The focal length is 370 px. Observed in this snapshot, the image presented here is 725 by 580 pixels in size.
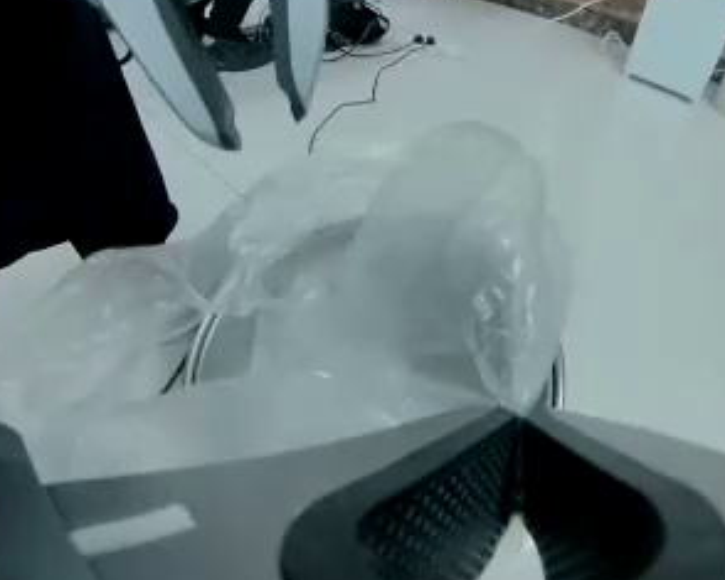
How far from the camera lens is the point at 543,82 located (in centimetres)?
93.6

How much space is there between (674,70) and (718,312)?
932 mm

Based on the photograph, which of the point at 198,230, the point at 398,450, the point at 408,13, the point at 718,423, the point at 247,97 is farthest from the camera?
the point at 408,13

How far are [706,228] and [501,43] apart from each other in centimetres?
102.8

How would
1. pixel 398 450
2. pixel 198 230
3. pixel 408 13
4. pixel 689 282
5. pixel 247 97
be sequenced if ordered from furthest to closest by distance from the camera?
pixel 408 13 → pixel 247 97 → pixel 198 230 → pixel 689 282 → pixel 398 450

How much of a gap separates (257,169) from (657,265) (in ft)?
2.834

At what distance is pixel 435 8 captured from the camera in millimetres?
1395

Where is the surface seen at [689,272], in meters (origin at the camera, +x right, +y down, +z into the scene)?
(0.597, -0.011, 0.513)

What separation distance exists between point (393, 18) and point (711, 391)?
1675mm

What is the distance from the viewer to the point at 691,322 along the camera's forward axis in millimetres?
467

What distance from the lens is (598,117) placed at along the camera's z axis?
808 mm

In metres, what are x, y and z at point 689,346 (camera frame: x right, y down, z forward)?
(0.511, 0.118, 0.449)

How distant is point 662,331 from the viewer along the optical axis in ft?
1.557

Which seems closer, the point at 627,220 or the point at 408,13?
the point at 627,220

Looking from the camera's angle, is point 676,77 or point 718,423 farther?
point 676,77

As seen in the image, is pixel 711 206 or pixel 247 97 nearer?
pixel 711 206

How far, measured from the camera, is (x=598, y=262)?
0.569 metres

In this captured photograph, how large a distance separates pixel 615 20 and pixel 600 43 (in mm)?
154

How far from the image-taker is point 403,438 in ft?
0.316

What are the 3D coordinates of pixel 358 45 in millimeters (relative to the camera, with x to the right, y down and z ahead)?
(-69, -838, 1184)

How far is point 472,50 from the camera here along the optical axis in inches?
43.45

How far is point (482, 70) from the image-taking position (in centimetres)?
100.9

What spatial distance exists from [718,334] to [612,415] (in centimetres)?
26.8
